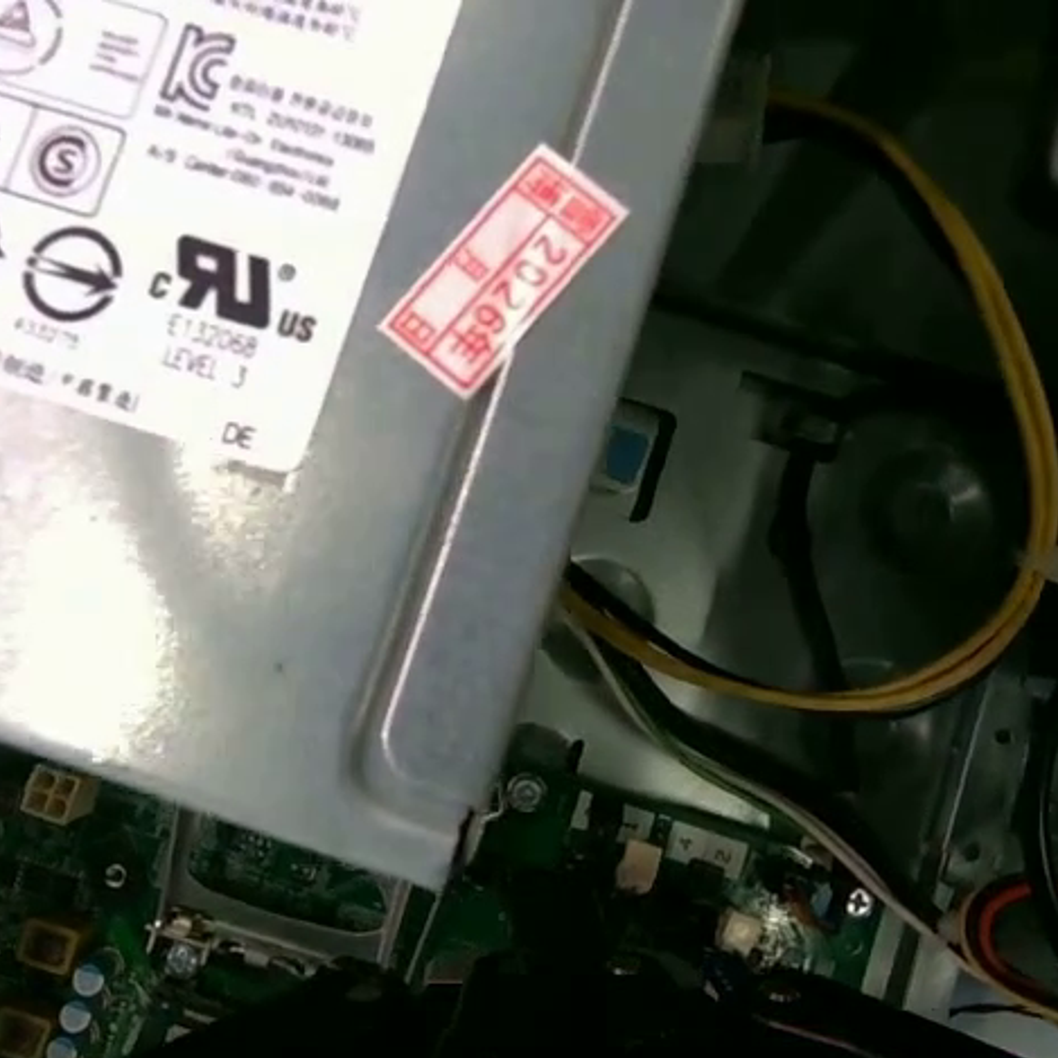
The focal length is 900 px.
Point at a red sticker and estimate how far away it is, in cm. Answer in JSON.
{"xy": [506, 269], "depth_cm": 5.3}
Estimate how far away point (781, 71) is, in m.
0.120
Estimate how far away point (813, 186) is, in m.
0.143
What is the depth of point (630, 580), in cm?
20.4
